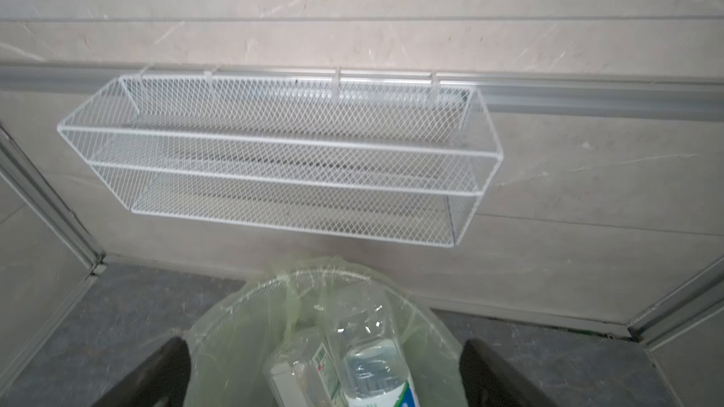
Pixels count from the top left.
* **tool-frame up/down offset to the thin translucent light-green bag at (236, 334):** down by 16.6 cm
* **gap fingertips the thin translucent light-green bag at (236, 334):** 23.1 cm
